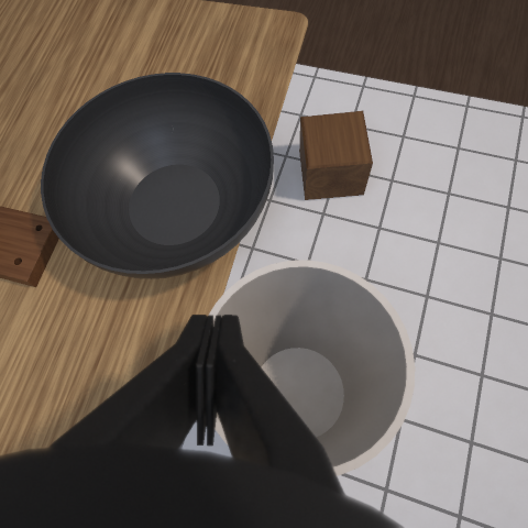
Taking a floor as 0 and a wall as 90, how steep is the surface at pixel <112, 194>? roughly 34°
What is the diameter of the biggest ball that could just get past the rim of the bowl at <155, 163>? roughly 138 mm
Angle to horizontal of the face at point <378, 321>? roughly 83°
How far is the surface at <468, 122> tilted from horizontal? roughly 0°
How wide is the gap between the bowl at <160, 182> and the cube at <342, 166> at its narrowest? roughly 21 mm
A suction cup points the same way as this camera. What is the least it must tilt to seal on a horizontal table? roughly 22°
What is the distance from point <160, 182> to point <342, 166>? roughly 129 mm
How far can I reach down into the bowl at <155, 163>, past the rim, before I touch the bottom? roughly 48 mm
